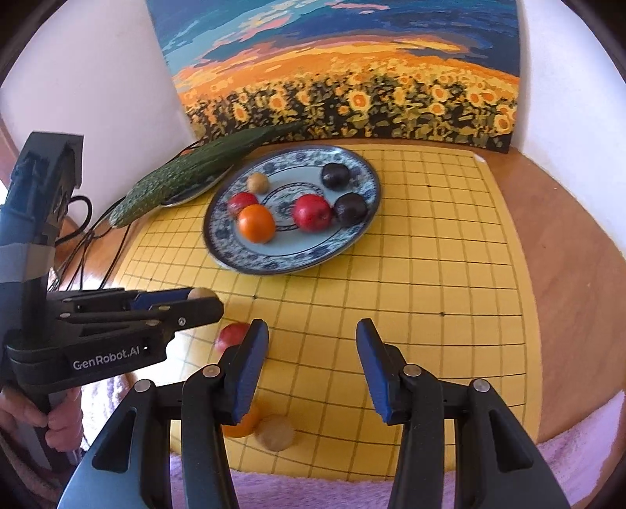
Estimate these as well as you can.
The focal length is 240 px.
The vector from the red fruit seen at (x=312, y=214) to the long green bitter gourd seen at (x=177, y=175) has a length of 19.6 cm.
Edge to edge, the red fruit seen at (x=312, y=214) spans 3.2 cm.
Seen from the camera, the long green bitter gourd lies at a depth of 25.0 cm.
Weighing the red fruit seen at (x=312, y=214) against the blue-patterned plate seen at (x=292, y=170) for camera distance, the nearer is the red fruit.
